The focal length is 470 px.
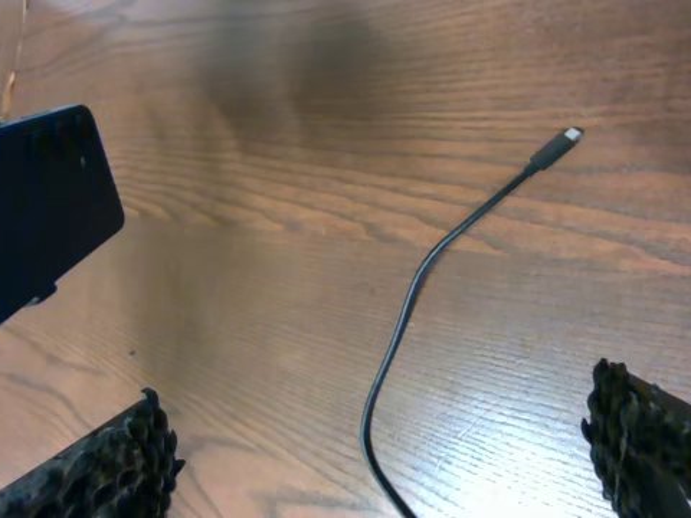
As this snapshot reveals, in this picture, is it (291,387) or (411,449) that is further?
(291,387)

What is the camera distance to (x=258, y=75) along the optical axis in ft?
1.401

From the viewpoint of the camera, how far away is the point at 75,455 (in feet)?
0.245

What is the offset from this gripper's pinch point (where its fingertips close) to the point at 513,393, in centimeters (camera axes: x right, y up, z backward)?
(9.3, -4.3, -17.1)

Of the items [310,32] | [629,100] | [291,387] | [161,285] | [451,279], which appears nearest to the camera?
[629,100]

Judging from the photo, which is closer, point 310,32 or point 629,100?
point 629,100

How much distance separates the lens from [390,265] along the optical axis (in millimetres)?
323

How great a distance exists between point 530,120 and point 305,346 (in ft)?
0.734

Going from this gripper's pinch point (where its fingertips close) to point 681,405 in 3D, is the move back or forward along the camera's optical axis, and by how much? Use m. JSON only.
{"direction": "back", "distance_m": 0.020}

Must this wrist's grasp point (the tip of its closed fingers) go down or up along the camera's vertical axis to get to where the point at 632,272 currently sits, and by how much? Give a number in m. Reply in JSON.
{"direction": "up", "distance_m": 0.027}

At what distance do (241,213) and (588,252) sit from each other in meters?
0.286

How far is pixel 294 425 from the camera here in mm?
361

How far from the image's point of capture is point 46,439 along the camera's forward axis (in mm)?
596

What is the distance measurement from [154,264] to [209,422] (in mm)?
176

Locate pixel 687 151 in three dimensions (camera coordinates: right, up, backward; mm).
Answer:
(173, 54, -227)

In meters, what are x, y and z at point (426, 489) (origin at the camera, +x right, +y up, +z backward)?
(0.051, -0.146, -0.292)

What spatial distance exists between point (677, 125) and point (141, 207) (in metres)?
0.488

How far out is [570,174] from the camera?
0.850 feet

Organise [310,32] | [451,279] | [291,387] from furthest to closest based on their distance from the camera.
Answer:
[310,32] → [291,387] → [451,279]

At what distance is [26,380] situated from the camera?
2.117 ft

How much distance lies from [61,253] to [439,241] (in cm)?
21.5

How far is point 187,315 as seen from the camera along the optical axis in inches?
17.79

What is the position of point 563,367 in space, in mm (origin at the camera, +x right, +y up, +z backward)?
(120, -60, -252)

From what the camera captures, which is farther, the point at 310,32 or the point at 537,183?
the point at 310,32

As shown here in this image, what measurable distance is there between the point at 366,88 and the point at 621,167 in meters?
0.188

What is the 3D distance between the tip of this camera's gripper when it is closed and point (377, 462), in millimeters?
244

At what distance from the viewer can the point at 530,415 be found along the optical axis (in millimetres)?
259
